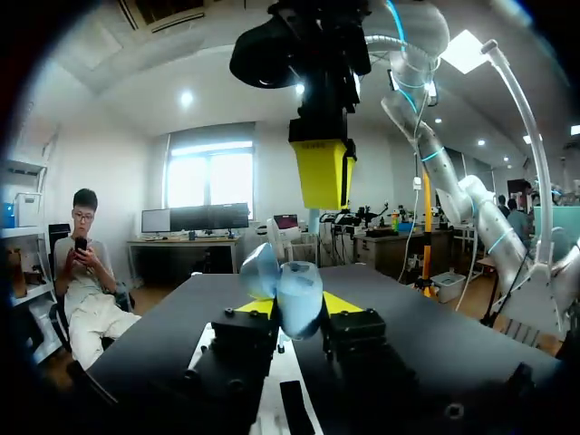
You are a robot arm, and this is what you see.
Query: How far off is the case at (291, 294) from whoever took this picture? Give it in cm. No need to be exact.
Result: 9 cm.
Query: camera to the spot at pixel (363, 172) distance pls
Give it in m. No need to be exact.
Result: 2.84 m.
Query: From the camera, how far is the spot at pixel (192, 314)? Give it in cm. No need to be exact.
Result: 35 cm.
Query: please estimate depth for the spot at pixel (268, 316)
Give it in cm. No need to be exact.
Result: 8 cm.
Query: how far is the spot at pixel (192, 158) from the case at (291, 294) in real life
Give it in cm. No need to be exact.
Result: 323 cm.
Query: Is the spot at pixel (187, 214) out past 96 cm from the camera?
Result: Yes.
